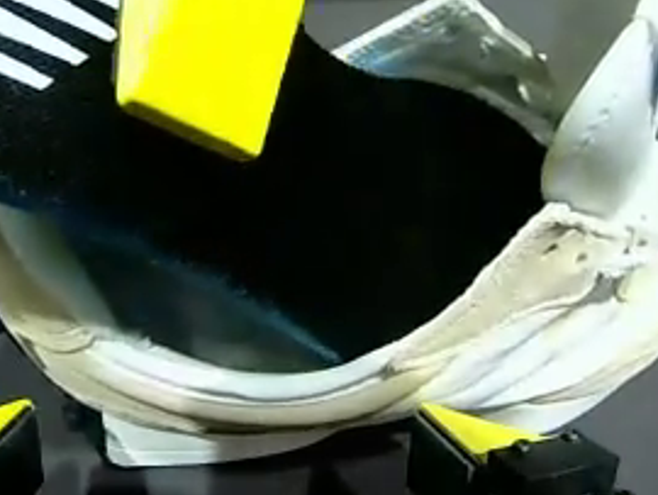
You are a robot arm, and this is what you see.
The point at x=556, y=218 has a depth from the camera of 0.089 m.
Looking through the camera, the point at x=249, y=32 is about 0.058 m away.
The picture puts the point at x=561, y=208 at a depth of 0.088 m.
